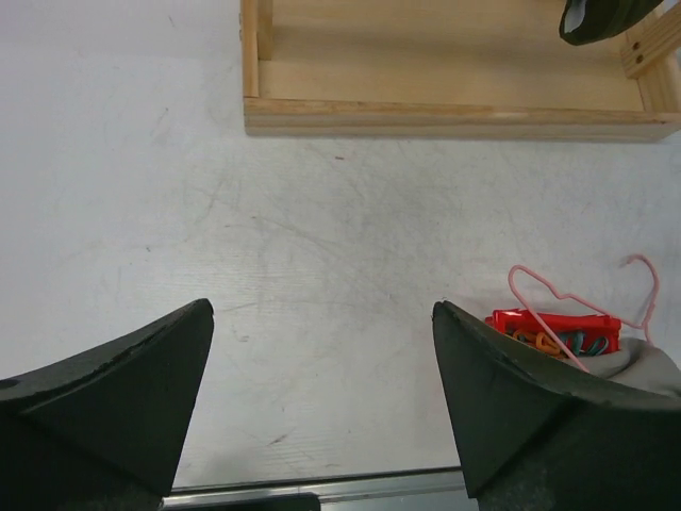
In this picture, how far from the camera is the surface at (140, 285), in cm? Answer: 42.0
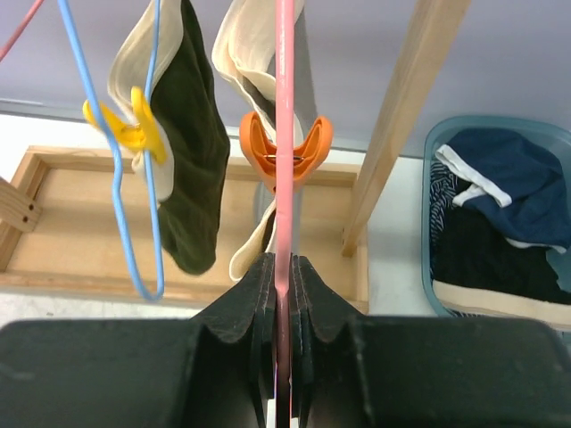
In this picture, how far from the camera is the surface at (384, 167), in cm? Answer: 33.2
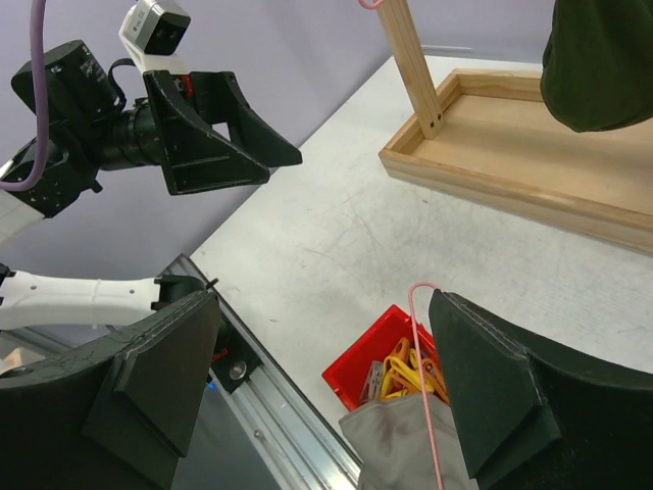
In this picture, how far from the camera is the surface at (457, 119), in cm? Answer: 72.5
